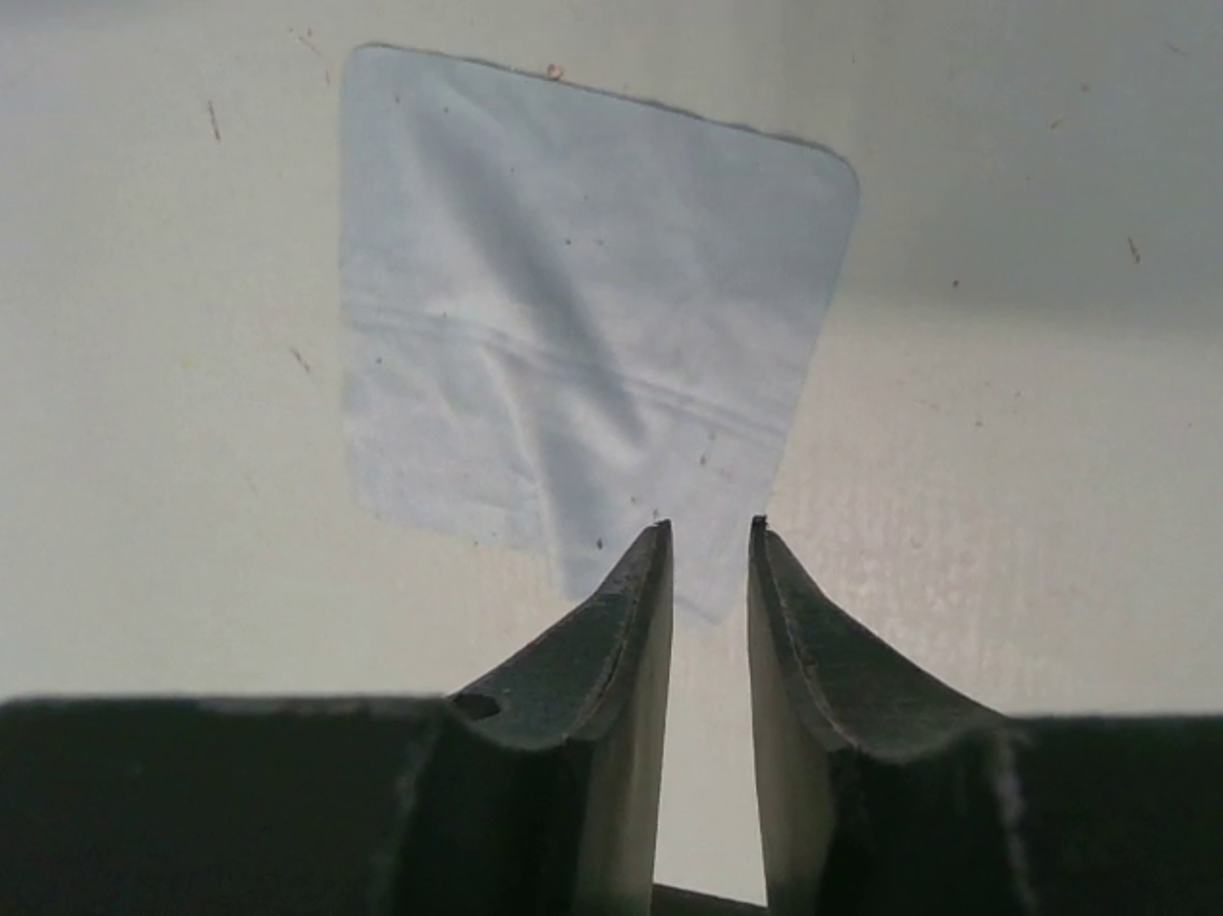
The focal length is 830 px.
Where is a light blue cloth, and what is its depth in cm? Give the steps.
Location: (568, 319)
Edge pixels: (342, 280), (797, 399)
Apparent size = sqrt((797 - 342)^2 + (399 - 280)^2) = 470 px
True size: about 13.5 cm
Depth = focal length * true size / apparent size = 830 * 13.5 / 470 = 23.8 cm
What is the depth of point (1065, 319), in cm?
19.4
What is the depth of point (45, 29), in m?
0.24
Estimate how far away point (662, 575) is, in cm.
12.3
